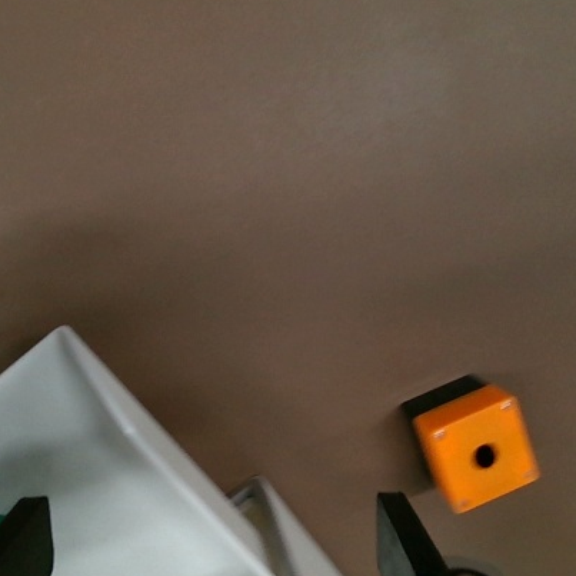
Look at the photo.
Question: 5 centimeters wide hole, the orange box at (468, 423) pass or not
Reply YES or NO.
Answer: NO

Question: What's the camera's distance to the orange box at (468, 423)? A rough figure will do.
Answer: Approximately 43 centimeters.

